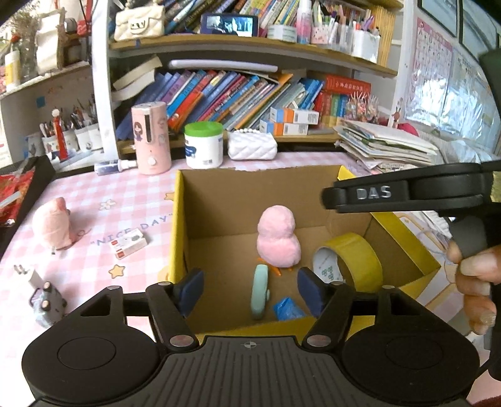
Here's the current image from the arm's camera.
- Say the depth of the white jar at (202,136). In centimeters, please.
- In camera coordinates, the white jar at (202,136) has a depth of 50.6 cm.
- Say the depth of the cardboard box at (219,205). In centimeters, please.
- In camera coordinates, the cardboard box at (219,205) has a depth of 33.5 cm.
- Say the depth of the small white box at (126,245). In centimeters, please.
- In camera coordinates, the small white box at (126,245) has a depth of 32.0 cm.
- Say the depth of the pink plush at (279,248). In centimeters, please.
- In camera coordinates, the pink plush at (279,248) has a depth of 29.1 cm.
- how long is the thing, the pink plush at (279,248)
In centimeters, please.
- Based on the photo, the length of the pink plush at (279,248) is estimated at 7.9 cm.
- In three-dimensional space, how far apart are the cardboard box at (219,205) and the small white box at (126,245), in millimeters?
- Measured point to point, the cardboard box at (219,205) and the small white box at (126,245) are 159 mm apart.
